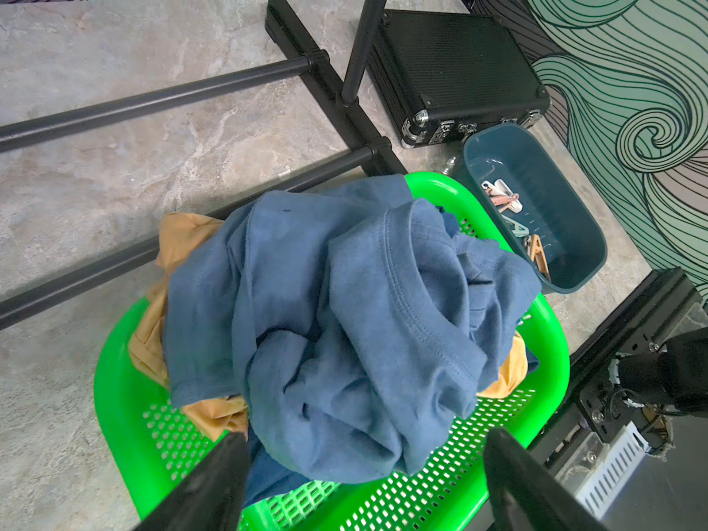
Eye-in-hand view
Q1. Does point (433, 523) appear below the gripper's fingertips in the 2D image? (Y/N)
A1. Y

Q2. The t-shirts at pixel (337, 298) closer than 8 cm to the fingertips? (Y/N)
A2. N

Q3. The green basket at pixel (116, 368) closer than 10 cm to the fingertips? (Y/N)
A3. N

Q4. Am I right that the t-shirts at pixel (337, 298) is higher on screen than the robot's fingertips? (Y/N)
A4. Y

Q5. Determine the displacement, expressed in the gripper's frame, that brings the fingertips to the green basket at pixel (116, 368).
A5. left by 17.0 cm, then down by 5.9 cm, then forward by 9.1 cm

